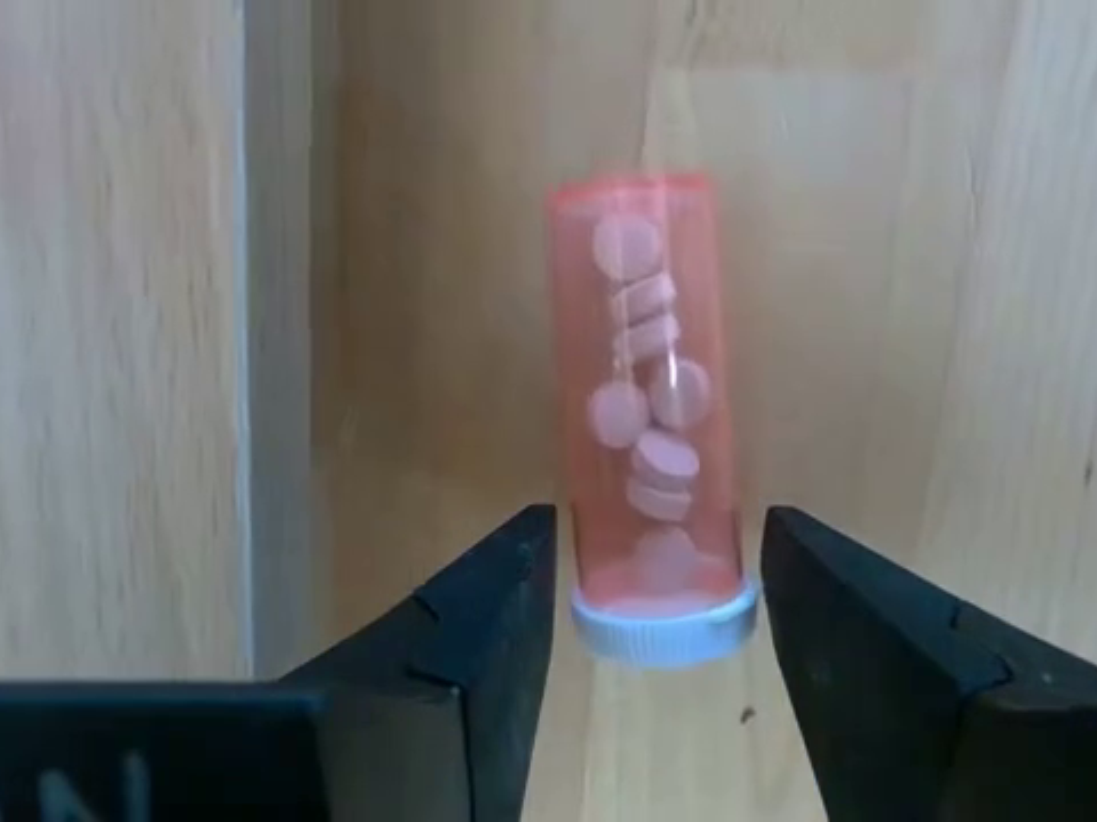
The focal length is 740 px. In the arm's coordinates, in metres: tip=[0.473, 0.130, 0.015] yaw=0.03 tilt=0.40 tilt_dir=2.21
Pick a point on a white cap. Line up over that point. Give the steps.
White cap: at (663, 622)
Going straight down, the gripper lands at: (664, 545)
Error right in the image ≈ 0.002 m
Error up in the image ≈ -0.008 m
Image right, in the arm's axes = (cos(yaw), sin(yaw)) = (cos(0.03), sin(0.03)) = (1.000, 0.030)
Image up, in the arm's axes = (-sin(yaw), cos(yaw)) = (-0.030, 1.000)
Move = error right × image right + error up × image up = 0.002 × (1.000, 0.030) + (-0.008) × (-0.030, 1.000) = (0.002, -0.008) m
Goal = tip + move = (0.473, 0.130) + (0.002, -0.008) = (0.475, 0.122) m
Length of the move = √(0.002² + (-0.008)²) = 0.008 m
Lined up before moving (within 0.02 m)? 0.008 < 0.02, so yes
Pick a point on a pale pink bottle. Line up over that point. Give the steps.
Pale pink bottle: at (645, 412)
Going straight down, the gripper lands at: (664, 545)
Error right in the image ≈ -0.002 m
Error up in the image ≈ 0.020 m
Image right, in the arm's axes = (cos(yaw), sin(yaw)) = (cos(0.03), sin(0.03)) = (1.000, 0.030)
Image up, in the arm's axes = (-sin(yaw), cos(yaw)) = (-0.030, 1.000)
Move = error right × image right + error up × image up = -0.002 × (1.000, 0.030) + 0.020 × (-0.030, 1.000) = (-0.003, 0.020) m
Goal = tip + move = (0.473, 0.130) + (-0.003, 0.020) = (0.470, 0.150) m
Length of the move = √((-0.003)² + 0.020²) = 0.02022 m
Lined up before moving (within 0.02 m)? 0.02022 ≥ 0.02, so no
